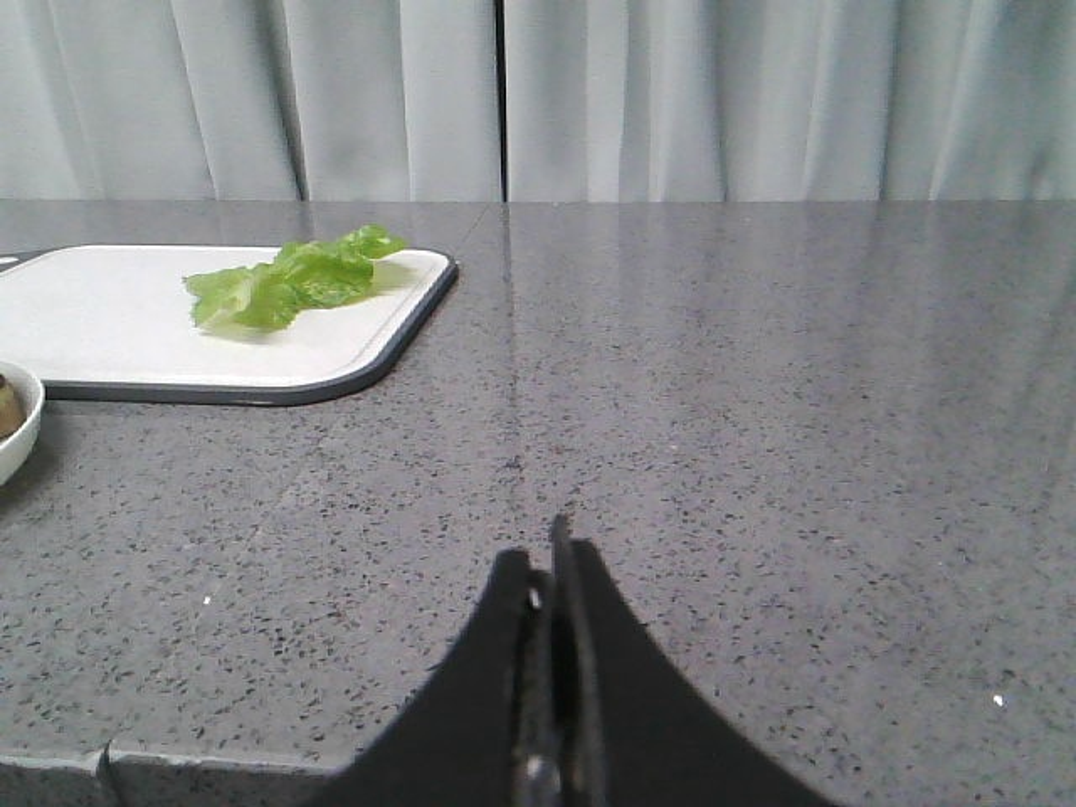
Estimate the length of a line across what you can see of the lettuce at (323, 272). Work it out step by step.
True size ≈ 13.5 cm
Endpoints: (192, 317), (404, 246)
Apparent size = √((404 - 192)² + (317 - 246)²) = 224 px
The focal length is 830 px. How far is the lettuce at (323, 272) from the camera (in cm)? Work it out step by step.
Distance from the camera = focal length · true size / apparent size = 830 · 13.5 / 224 = 50.0 cm
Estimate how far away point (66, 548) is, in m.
0.287
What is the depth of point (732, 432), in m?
0.352
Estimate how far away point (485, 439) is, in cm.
35.1
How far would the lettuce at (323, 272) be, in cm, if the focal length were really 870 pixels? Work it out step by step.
Distance from the camera = focal length · true size / apparent size = 870 · 13.5 / 224 = 52.4 cm
